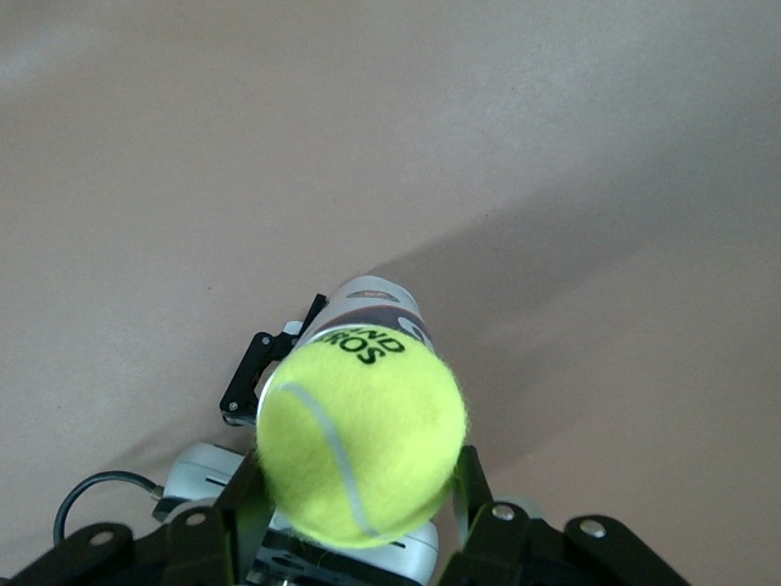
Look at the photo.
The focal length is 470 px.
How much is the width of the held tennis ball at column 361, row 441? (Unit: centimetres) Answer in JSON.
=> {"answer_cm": 6.1}
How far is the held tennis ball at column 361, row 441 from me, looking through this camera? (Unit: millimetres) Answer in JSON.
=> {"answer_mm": 130}
